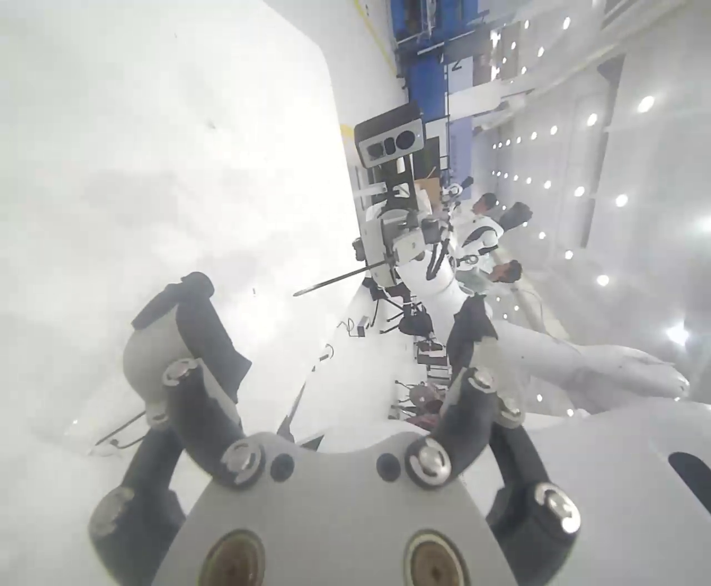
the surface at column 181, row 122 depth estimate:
26.2cm
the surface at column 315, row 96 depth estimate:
53.2cm
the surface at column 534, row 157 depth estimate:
507.2cm
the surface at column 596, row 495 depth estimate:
26.3cm
